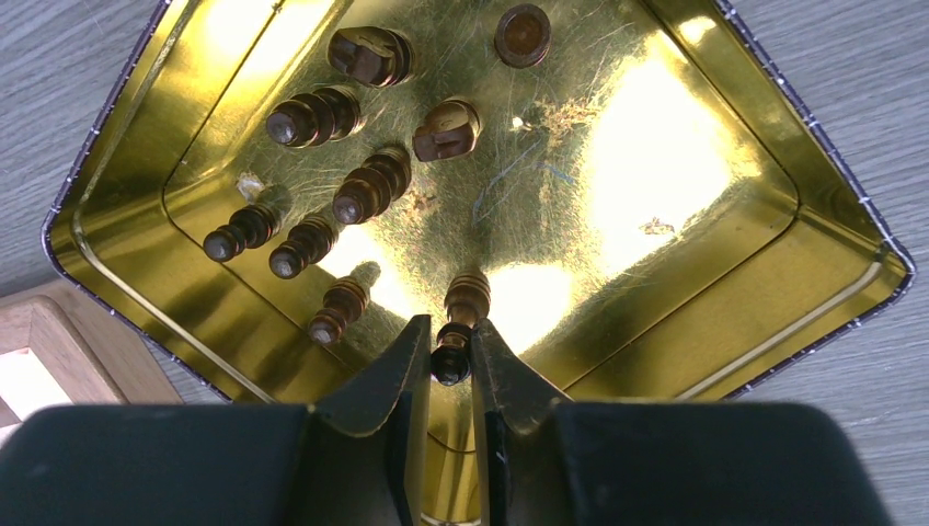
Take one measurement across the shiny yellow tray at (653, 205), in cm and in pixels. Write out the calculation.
Actual size ≈ 20.2 cm
Opposite edges: (58, 201), (868, 201)
Size in pixels = 868 - 58 = 810 px
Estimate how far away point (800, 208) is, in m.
0.154
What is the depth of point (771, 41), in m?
0.140
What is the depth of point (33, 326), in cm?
18.9
